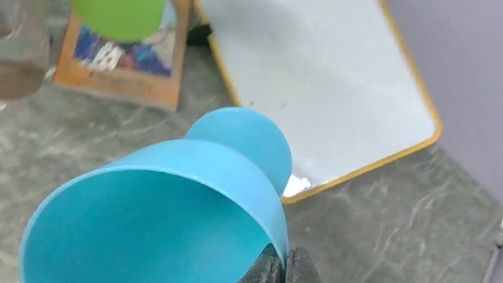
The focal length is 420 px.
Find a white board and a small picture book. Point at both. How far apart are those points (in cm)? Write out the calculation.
White board: pixel (309, 48), depth ≈ 50.6 cm
Small picture book: pixel (139, 71), depth ≈ 48.6 cm
Offset in the image plane ≈ 19.9 cm
Depth offset = 50.6 − 48.6 = 2.0 cm
Distance = √(offset in the image plane² + depth offset²) = √(19.9² + 2.0²) = 20.0 cm
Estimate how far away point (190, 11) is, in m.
0.542
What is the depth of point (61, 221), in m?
0.139
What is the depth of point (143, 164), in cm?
12.6
